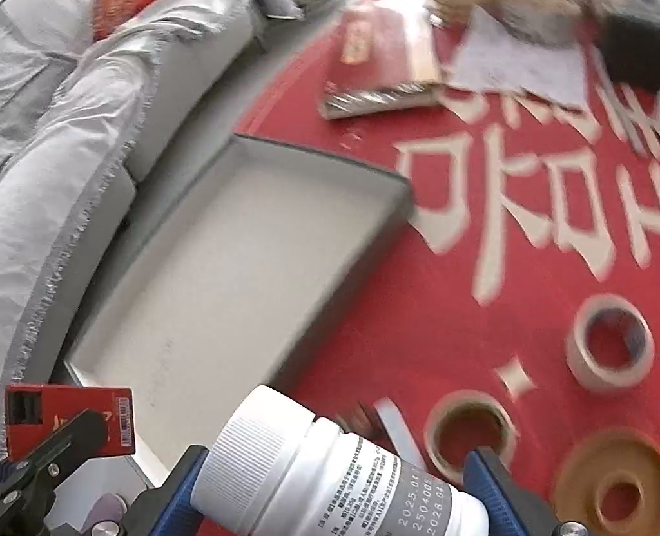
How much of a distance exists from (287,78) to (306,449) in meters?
0.520

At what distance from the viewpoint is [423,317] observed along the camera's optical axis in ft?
0.866

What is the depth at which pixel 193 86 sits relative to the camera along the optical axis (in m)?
1.154

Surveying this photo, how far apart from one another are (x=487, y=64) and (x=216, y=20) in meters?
1.081

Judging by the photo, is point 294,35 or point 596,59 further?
point 294,35

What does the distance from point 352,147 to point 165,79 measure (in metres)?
0.929

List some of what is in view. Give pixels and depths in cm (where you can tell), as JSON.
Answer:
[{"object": "orange band", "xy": [573, 495]}, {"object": "grey-covered sofa", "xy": [46, 151], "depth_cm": 76.9}, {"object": "tan plastic spool", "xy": [617, 489], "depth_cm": 16.4}, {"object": "shallow grey rectangular cardboard tray", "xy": [401, 189], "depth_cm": 29.5}, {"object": "large white plastic pill bottle", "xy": [343, 505], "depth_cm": 7.1}]

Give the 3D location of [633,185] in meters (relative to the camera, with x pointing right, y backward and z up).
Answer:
(0.256, -0.264, 0.086)

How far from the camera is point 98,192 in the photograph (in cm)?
87.1

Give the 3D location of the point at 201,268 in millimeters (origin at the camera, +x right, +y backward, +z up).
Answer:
(-118, -352, 2)

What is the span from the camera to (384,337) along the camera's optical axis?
0.871 ft

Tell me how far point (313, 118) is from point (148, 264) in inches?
9.17

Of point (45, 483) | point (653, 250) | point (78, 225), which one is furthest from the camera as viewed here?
point (78, 225)

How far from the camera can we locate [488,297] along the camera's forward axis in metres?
0.257

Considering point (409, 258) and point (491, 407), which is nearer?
point (491, 407)

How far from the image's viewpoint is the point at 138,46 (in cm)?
92.8

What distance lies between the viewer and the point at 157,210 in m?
1.190

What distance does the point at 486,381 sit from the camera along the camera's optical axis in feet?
0.749
